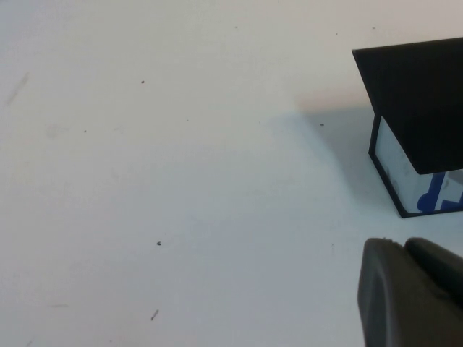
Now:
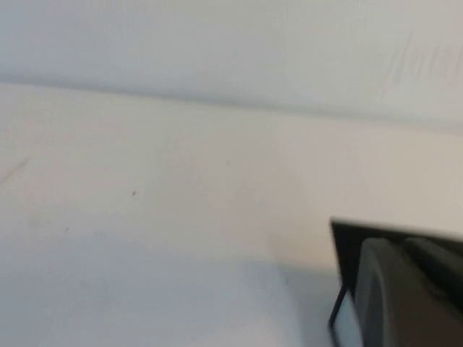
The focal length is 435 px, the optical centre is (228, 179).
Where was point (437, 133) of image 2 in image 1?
out of view
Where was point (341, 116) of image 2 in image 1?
out of view
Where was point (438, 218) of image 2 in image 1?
out of view
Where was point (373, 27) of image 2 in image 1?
out of view
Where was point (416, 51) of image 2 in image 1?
out of view
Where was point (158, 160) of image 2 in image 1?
[157, 57]
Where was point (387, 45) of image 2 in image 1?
out of view
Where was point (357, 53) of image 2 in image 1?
out of view
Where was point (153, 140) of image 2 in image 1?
[148, 37]
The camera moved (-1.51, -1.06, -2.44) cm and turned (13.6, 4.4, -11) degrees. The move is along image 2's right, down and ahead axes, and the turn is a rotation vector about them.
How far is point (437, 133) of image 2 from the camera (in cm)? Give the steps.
Match in image 1: out of view, so can't triangulate
Estimated depth ≈ 61.2 cm
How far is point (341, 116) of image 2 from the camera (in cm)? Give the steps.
Match in image 1: out of view, so can't triangulate
Estimated depth ≈ 60.1 cm
